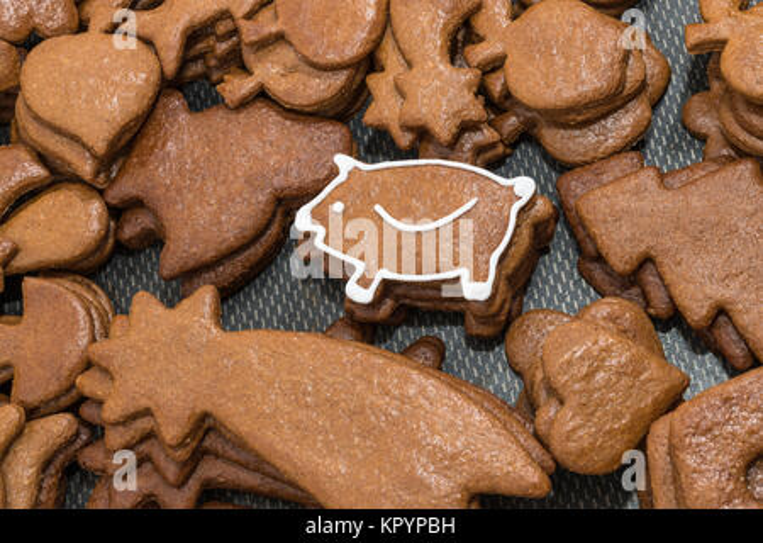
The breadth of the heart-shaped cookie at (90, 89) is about 3 centimeters.
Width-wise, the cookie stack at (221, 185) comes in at 7 centimeters.
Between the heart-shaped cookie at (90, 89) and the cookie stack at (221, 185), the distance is 4 centimeters.
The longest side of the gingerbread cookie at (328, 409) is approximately 11 centimeters.
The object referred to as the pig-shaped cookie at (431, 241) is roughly 6 centimeters long.
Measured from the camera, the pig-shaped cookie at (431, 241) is 34 centimeters away.
